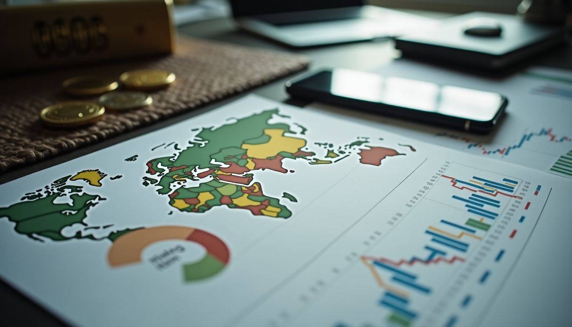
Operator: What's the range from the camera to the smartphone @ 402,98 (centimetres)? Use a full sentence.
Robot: From the lens, the smartphone @ 402,98 is about 40.3 centimetres away.
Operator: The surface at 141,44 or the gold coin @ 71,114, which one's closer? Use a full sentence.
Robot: Of the gold coin @ 71,114 and the surface at 141,44, the lower depth value goes to the gold coin @ 71,114.
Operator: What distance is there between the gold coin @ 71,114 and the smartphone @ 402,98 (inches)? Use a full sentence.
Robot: Measured in 3D, the distance from the gold coin @ 71,114 to the smartphone @ 402,98 is 8.1 inches.
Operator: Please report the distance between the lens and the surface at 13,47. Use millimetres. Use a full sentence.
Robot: From the viewpoint of this photo, the surface at 13,47 is 443 millimetres away.
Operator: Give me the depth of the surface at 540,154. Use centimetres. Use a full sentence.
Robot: Relative to the camera, the surface at 540,154 sits at a depth of 35.5 centimetres.
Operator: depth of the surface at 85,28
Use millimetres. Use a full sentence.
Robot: The surface at 85,28 lies at roughly 467 millimetres from the camera.
